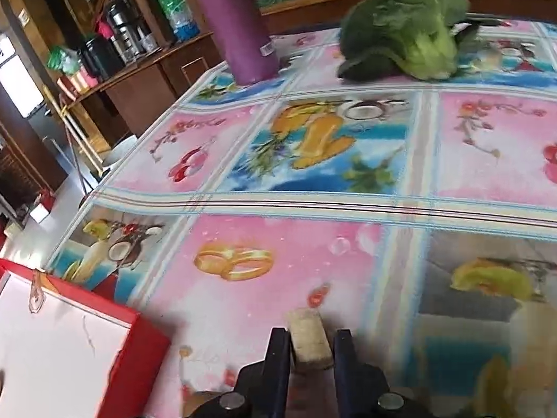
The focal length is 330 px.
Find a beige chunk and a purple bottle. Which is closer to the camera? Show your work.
Beige chunk: pixel (313, 353), depth: about 11.5 cm
Purple bottle: pixel (236, 35), depth: about 30.7 cm
Depths: 11.5 < 30.7
Answer: beige chunk
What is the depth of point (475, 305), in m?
0.123
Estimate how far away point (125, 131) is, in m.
1.734
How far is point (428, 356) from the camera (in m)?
0.117
